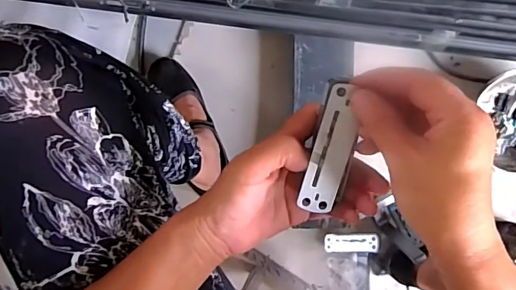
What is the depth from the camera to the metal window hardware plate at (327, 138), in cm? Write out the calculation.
Edge pixels: (350, 81), (312, 212)
Real size across the line of sight ≈ 9.8 cm
Size in pixels = √((350 - 312)² + (212 - 81)²) = 136 px
Focal length ≈ 450 px
Distance = focal length · real size / size in pixels = 450 · 9.8 / 136 = 32.4 cm
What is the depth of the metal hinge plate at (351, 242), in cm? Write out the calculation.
Edge pixels: (323, 242), (380, 242)
Real size across the line of sight ≈ 9.8 cm
Size in pixels = 380 - 323 = 57 px
Distance = focal length · real size / size in pixels = 450 · 9.8 / 57 = 77.4 cm
